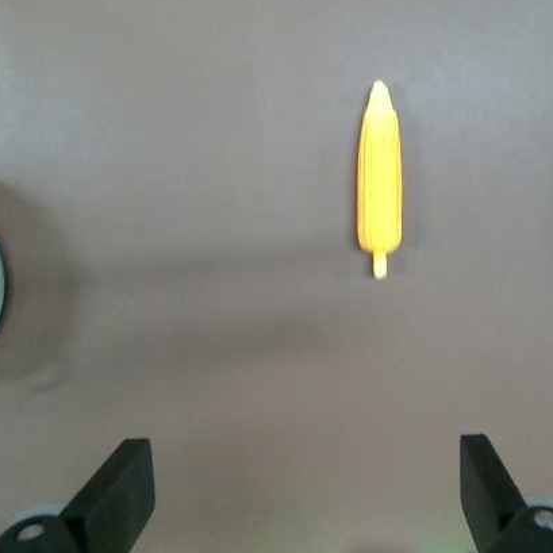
<question>Trimming one side off the image so that the corn is cut out, which side goes, the left or right?</question>
<answer>right</answer>
<question>If you covered the half of the photo that does show the corn, which half would stay visible, right or left?</question>
<answer>left</answer>
